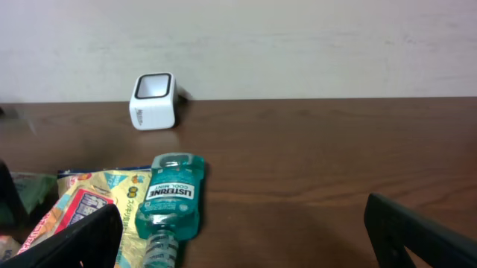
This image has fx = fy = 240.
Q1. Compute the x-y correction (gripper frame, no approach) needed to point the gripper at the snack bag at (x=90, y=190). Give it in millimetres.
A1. left: 178; down: 113

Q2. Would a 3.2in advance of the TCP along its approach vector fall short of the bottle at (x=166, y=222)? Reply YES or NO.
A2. YES

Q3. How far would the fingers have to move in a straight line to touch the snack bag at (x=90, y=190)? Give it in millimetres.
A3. 266

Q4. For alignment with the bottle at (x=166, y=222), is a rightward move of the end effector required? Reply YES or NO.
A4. NO

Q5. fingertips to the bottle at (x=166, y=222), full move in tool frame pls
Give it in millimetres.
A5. left: 76; down: 124; forward: 124

